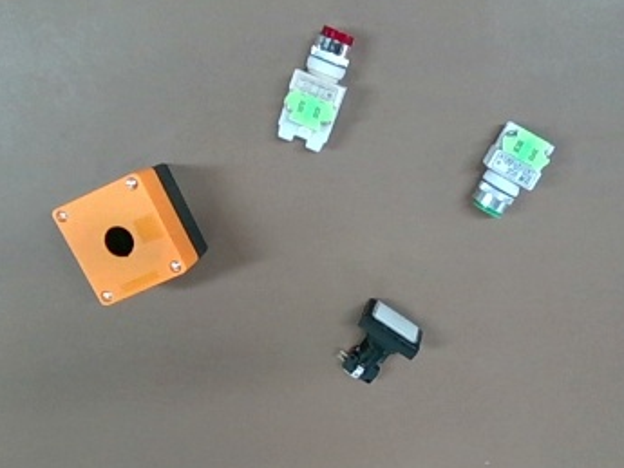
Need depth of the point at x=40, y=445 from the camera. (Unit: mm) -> Around 622mm
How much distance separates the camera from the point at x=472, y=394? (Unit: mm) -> Around 567mm
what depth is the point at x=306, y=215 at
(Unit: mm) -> Around 549mm
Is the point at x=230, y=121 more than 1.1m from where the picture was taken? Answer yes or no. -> No
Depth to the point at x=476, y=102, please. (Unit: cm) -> Around 51.6cm
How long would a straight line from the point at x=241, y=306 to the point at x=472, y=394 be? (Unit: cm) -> Around 20.5cm
